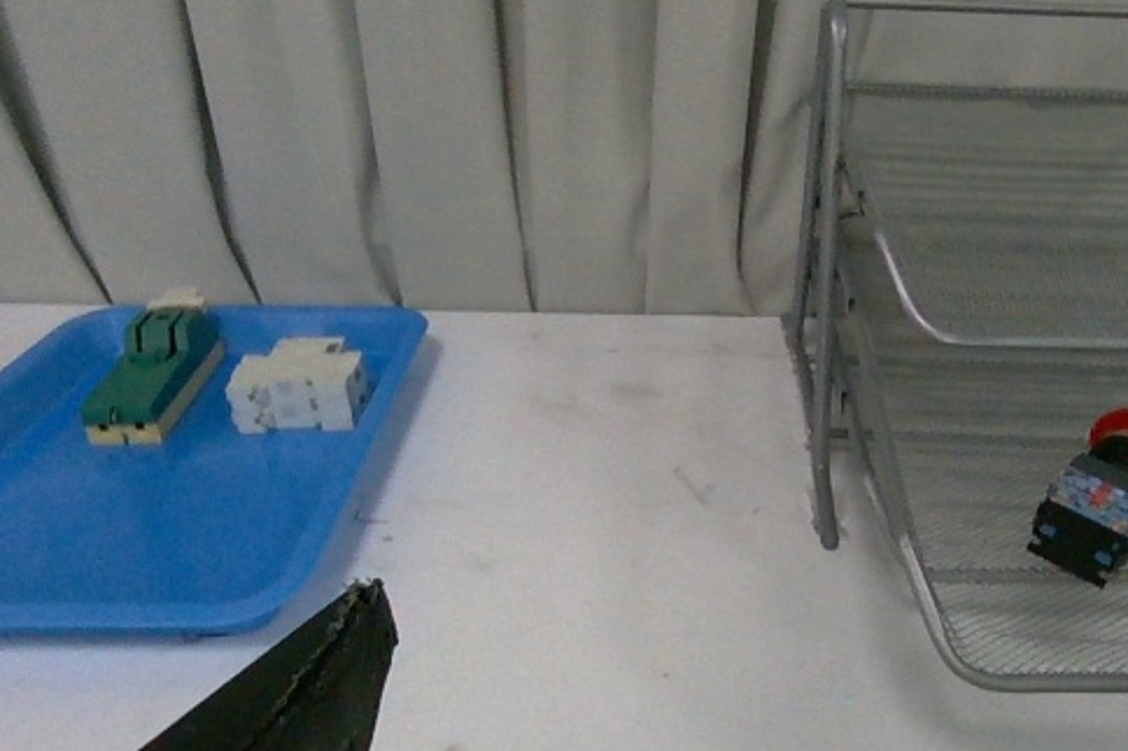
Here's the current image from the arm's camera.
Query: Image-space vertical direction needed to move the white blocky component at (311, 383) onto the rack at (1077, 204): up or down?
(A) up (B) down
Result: (A)
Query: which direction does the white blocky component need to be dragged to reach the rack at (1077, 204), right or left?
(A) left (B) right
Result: (B)
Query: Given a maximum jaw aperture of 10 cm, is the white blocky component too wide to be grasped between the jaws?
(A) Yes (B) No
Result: (B)
